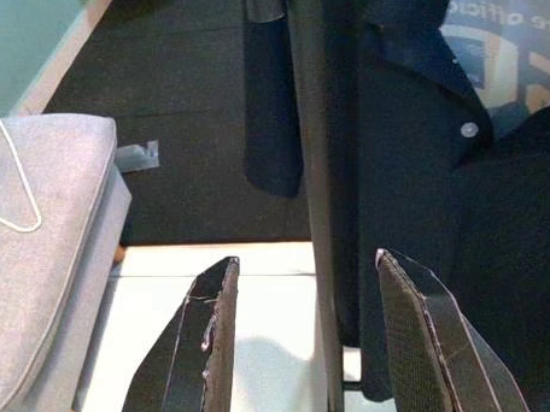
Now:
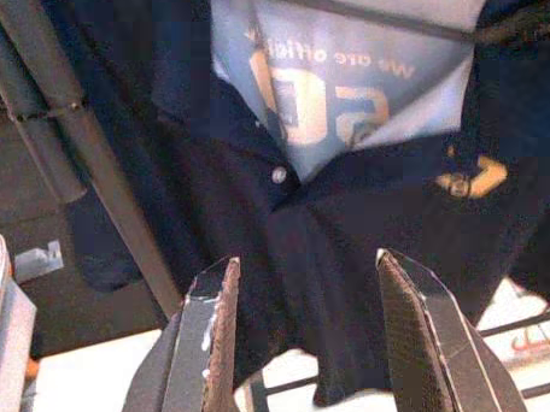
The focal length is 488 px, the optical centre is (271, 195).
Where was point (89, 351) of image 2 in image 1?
[173, 249]
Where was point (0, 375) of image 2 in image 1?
[95, 248]
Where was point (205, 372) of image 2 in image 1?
on the gripper
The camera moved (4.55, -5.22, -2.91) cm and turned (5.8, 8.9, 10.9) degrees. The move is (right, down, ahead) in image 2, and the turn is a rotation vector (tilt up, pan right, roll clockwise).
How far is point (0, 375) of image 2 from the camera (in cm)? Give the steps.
Match in image 1: (95, 248)
Lens distortion: small
Without the rotation = (95, 248) rotated by (-5.8, -8.9, -10.9) degrees = (19, 347)
Parallax in y = 347 - 375 = -28 px
Pixels from centre = 347 - 195 = 152 px
Depth = (focal length * move down - pixels from centre * move ahead) / parallax = (488 * (-5.22) - 152 * (-2.91)) / (-28) = (-2547.36 - (-442.32)) / (-28) = -2105.04 / (-28) = 75.2 cm
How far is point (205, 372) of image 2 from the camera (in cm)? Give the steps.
Match in image 1: it moves with the camera, so can't triangulate
Depth ~ 7.3 cm
